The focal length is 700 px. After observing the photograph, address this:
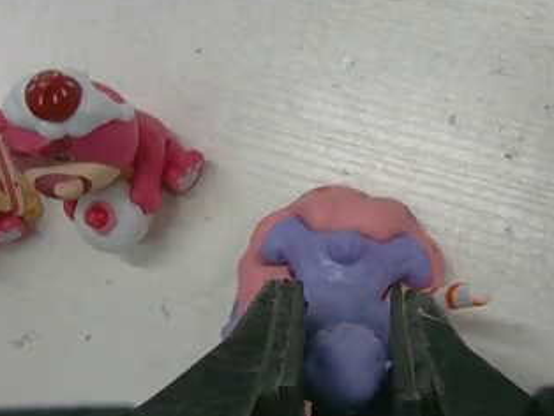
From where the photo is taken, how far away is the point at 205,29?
0.236m

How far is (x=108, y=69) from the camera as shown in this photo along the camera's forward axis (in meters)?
0.247

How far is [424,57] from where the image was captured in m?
0.209

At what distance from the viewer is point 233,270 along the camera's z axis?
22.0 cm

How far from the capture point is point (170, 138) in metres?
0.226

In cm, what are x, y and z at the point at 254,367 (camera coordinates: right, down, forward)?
(-0.3, 2.2, 9.6)

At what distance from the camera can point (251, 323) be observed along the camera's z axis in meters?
0.116

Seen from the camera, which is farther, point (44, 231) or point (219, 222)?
point (44, 231)

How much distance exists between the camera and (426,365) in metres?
0.096

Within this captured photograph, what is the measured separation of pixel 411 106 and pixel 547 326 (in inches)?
2.98

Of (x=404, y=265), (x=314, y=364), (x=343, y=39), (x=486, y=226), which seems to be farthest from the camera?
(x=343, y=39)

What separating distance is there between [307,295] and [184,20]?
0.124 meters

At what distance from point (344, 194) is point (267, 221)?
0.88 inches

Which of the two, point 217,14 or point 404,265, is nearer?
point 404,265

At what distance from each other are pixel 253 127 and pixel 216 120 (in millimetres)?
13

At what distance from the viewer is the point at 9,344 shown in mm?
244

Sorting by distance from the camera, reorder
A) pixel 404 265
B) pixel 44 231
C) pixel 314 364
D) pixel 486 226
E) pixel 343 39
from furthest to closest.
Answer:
pixel 44 231 > pixel 343 39 > pixel 486 226 > pixel 404 265 > pixel 314 364

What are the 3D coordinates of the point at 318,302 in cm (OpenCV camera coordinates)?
(0.9, 2.1, 15.3)

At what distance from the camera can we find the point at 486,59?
20.3 centimetres

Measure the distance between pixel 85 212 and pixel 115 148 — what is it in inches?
1.05

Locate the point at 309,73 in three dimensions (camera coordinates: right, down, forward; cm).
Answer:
(1.1, -4.3, 22.1)

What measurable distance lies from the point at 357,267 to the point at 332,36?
8.9cm
